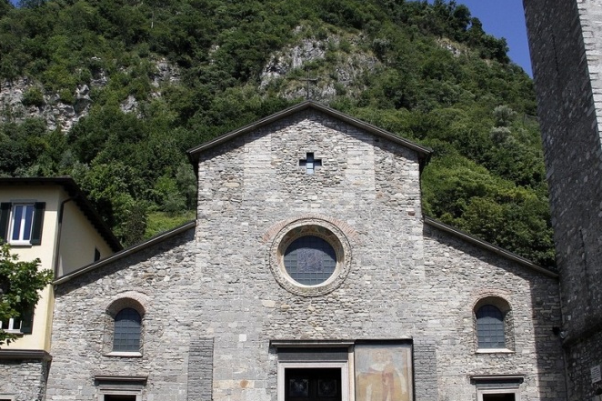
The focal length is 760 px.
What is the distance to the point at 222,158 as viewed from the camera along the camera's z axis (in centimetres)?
2173

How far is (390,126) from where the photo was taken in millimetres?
70331

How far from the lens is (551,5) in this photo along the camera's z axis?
838 inches

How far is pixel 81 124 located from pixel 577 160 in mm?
63002

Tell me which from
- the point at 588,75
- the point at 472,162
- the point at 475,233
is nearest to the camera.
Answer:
the point at 588,75

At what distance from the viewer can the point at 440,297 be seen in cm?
2041

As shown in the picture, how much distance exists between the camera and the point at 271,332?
19870 mm

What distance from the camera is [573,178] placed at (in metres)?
19.6

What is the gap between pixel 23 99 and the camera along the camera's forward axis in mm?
79422

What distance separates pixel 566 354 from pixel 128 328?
1164 centimetres

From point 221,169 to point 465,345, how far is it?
8.27 m

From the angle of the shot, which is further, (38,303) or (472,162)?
(472,162)

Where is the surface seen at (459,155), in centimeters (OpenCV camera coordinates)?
(1353, -379, 6517)

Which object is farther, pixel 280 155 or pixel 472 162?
pixel 472 162

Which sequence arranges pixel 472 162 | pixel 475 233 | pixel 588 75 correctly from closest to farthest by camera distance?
1. pixel 588 75
2. pixel 475 233
3. pixel 472 162

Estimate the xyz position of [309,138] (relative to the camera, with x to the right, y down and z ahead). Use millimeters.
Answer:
(245, -1781, 21972)

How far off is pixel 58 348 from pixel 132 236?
24.5 m

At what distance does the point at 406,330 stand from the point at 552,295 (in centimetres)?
414

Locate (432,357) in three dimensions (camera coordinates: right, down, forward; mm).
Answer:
(3409, 4088, 19674)

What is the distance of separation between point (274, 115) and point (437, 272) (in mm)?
6326

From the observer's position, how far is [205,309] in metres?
20.1

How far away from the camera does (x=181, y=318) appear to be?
20079 millimetres

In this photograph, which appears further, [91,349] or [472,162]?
[472,162]
